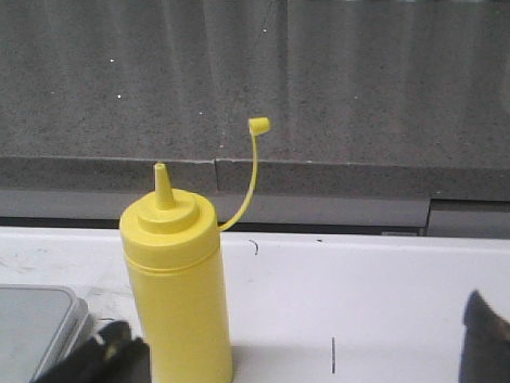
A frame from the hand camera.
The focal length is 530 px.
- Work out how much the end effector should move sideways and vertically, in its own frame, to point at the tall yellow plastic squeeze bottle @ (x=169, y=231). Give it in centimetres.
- To center the tall yellow plastic squeeze bottle @ (x=169, y=231) on the tool axis, the gripper moves 7.8 centimetres to the left and 5.6 centimetres down.
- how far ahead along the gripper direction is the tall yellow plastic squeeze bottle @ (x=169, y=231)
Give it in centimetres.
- Around 20.0 centimetres forward.
